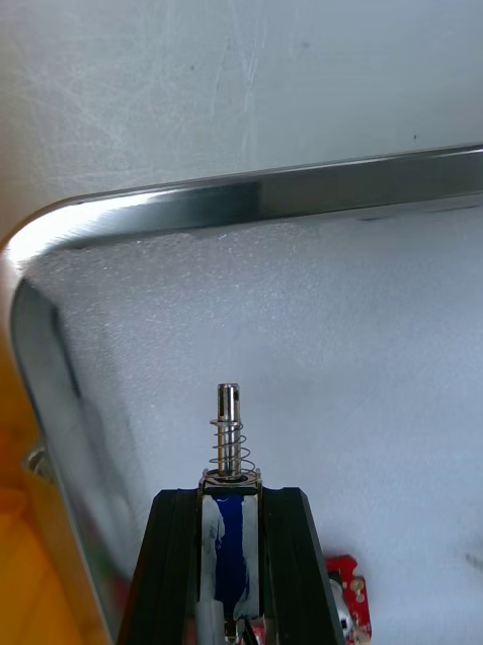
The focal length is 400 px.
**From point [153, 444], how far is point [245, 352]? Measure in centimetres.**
5.1

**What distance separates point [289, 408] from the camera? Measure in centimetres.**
15.1

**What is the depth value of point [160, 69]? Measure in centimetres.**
11.5

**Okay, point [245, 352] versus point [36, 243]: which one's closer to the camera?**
point [36, 243]

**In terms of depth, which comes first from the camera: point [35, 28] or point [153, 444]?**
point [35, 28]

